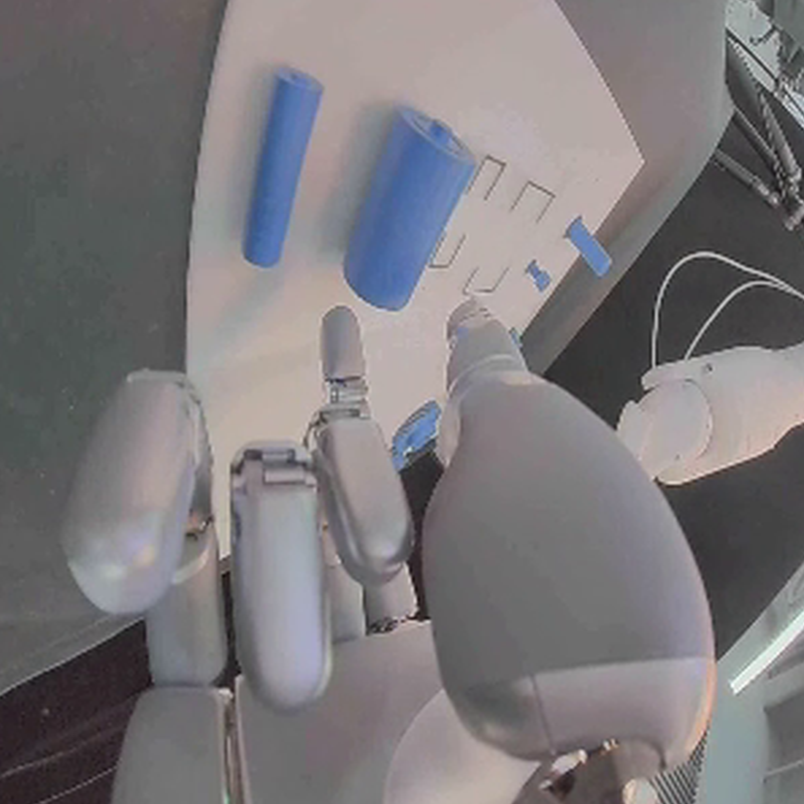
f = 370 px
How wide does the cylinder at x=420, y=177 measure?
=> 3.0 centimeters
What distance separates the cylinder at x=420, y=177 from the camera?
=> 11.6 centimeters
